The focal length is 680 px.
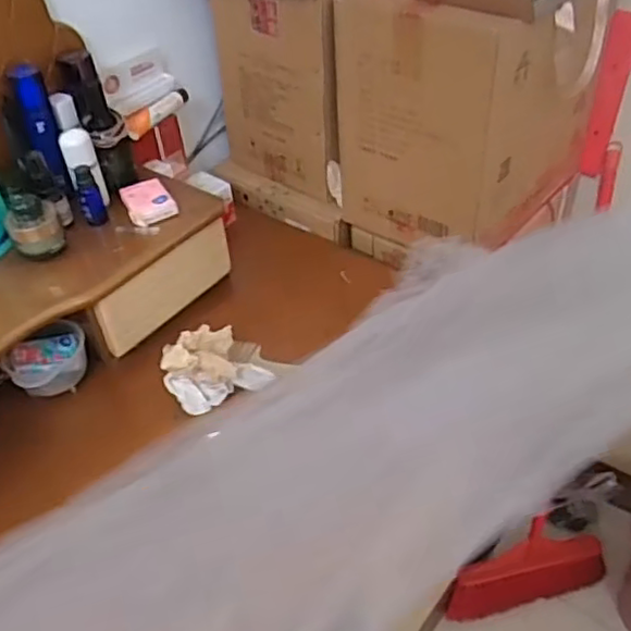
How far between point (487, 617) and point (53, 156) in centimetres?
117.9

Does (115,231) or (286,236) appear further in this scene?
(286,236)

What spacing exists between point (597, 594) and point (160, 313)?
1.16 meters

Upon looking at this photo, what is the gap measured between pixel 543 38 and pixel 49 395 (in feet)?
2.37

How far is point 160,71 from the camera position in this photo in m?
1.02

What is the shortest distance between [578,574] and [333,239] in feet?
3.05

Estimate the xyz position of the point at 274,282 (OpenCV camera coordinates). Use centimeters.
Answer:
(-6.4, -5.2, 107.7)

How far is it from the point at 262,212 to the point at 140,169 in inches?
9.34

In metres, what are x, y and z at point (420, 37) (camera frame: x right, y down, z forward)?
(0.120, -0.318, 0.794)

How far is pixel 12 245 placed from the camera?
0.83m

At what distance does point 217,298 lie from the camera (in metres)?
1.00

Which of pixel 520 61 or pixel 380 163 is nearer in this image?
pixel 520 61

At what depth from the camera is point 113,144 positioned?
2.881ft

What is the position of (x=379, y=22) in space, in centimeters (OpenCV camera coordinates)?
(7.4, -34.4, 81.2)

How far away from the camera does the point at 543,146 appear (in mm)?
959

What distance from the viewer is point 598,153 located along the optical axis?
1092mm

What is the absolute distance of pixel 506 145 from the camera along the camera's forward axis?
2.803ft

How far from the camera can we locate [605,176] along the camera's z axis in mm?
1101

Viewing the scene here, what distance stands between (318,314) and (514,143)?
1.177ft

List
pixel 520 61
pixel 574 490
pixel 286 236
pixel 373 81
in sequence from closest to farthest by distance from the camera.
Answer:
pixel 520 61
pixel 373 81
pixel 286 236
pixel 574 490

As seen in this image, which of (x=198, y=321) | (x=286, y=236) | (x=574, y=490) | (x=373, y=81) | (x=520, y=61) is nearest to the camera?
(x=520, y=61)

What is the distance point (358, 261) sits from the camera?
1.06 metres

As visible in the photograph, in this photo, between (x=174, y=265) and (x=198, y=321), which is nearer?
(x=174, y=265)
